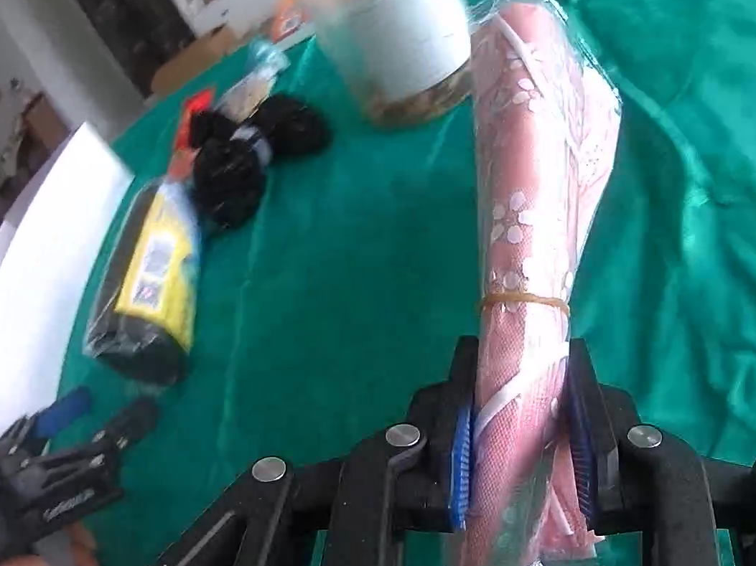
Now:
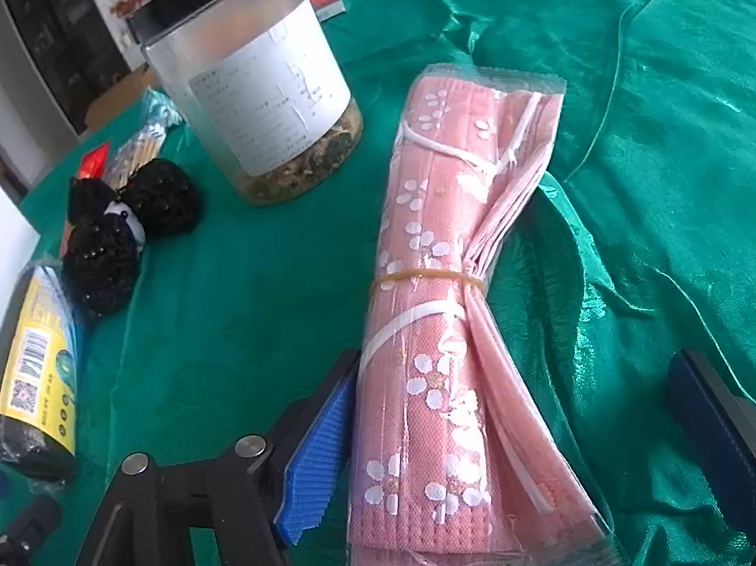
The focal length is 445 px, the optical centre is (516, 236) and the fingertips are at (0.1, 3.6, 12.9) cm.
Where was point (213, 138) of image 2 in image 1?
[356, 67]
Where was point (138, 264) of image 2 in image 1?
[264, 181]
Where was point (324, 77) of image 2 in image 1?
[455, 24]
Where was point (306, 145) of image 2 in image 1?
[439, 79]
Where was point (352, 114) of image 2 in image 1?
[473, 59]
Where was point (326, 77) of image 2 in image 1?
[456, 24]
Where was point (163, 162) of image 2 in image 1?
[284, 97]
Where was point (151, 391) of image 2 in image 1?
[284, 284]
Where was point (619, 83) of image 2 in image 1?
[704, 38]
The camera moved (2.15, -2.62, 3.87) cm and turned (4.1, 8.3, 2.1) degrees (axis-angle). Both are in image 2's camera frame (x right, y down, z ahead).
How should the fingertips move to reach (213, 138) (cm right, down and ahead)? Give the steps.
Same point in image 1: (356, 67)
Lens distortion: too large to triangulate
Depth by eye ≈ 16.7 cm
Right of the camera ≈ -14.0 cm
Down from the camera ≈ -4.5 cm
From the fingertips = (right, down, depth) - fingertips = (-14.0, -4.5, 16.7) - (0.1, 3.6, 12.9) = (-14.1, -8.1, 3.8) cm
Is that point where the fingertips would close? no
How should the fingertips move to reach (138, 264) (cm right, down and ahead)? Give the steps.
Same point in image 1: (264, 181)
Lens distortion: too large to triangulate
Depth by eye ≈ 18.3 cm
Right of the camera ≈ -21.4 cm
Down from the camera ≈ 1.6 cm
From the fingertips = (right, down, depth) - fingertips = (-21.4, 1.6, 18.3) - (0.1, 3.6, 12.9) = (-21.5, -2.0, 5.4) cm
Is that point where the fingertips would close? no
